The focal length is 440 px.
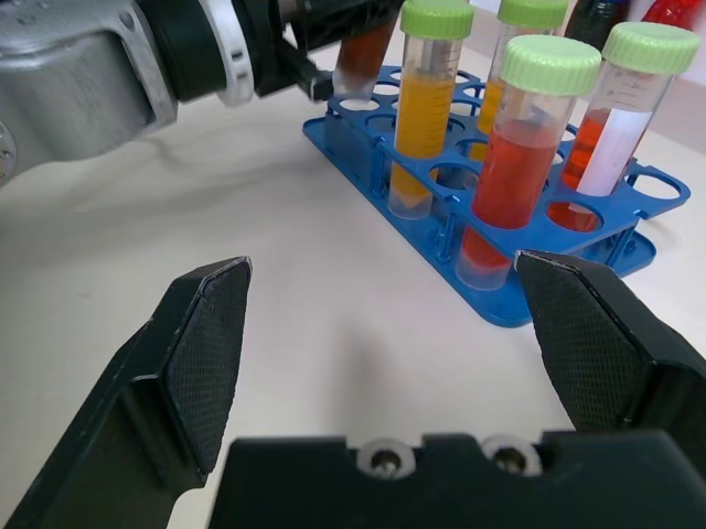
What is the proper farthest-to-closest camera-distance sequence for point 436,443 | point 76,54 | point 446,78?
point 446,78 → point 76,54 → point 436,443

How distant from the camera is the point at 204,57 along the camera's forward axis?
181 mm

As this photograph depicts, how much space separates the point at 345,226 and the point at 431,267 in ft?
0.191

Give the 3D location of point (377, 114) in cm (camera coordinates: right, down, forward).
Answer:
(2.0, -9.7, 28.2)

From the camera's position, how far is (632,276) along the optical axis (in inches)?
9.60

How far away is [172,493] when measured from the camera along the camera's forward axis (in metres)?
0.068

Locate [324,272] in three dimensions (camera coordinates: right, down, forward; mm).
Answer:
(-12, 5, 234)

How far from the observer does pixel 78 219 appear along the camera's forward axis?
0.836 feet

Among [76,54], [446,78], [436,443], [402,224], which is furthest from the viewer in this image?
[402,224]

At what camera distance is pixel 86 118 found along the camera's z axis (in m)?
0.167

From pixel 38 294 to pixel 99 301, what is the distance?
3.1cm

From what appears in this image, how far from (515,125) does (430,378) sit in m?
0.110

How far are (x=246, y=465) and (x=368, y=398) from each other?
0.443 ft

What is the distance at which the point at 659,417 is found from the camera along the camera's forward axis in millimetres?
63

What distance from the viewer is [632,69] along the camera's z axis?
0.183 metres

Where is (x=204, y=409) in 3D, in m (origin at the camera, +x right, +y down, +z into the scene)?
(-0.024, 0.024, 0.073)

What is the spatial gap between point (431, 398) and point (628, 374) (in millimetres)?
121

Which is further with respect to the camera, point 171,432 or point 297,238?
point 297,238

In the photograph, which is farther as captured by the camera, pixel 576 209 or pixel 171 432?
pixel 576 209

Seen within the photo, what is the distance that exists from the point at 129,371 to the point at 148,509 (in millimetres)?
21

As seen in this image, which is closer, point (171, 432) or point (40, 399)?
point (171, 432)

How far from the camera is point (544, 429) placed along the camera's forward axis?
0.172m

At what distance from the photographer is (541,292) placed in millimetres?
93
